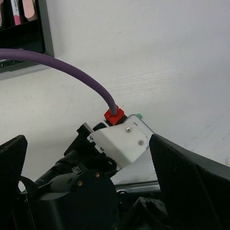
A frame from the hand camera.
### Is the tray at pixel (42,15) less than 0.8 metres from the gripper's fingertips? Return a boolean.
True

